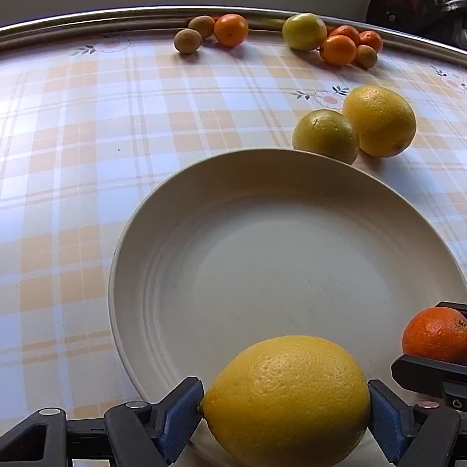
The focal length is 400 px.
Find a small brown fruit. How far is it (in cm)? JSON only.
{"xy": [187, 42], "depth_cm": 31.6}
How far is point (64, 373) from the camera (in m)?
0.169
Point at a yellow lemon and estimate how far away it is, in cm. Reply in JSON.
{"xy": [287, 409], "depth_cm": 11.9}
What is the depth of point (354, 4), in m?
1.262
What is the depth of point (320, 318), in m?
0.215
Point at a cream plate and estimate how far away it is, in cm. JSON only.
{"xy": [251, 246], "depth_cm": 22.8}
